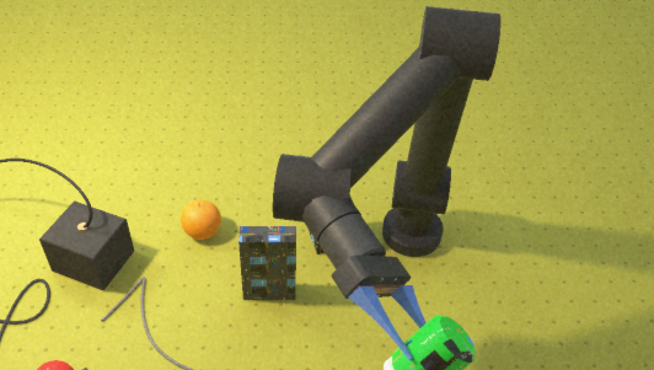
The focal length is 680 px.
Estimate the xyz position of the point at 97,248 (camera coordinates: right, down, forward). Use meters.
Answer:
(-0.408, 0.114, 1.204)

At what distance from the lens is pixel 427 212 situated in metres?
1.289

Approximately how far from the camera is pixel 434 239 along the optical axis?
1.338 meters

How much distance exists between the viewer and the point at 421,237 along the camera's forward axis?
1.338m

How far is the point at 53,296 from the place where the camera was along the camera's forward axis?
4.079ft

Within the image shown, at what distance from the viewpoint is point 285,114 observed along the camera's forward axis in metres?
1.644

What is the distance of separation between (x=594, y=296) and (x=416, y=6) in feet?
3.457

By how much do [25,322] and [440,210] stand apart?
0.775 metres

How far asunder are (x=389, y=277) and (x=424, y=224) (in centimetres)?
47.6

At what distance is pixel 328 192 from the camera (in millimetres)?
899

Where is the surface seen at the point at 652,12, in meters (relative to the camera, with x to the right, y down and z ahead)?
(0.948, -0.501, 2.043)

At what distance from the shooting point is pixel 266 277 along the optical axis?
1.210 m

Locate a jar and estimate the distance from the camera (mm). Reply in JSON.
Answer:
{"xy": [430, 359], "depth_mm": 780}

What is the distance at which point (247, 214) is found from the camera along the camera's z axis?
1.410m
